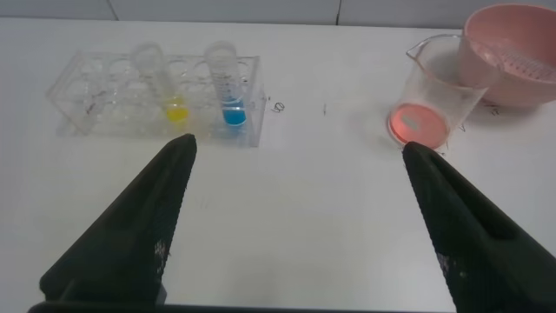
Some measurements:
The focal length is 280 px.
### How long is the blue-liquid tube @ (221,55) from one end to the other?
Somewhere around 9.6 centimeters.

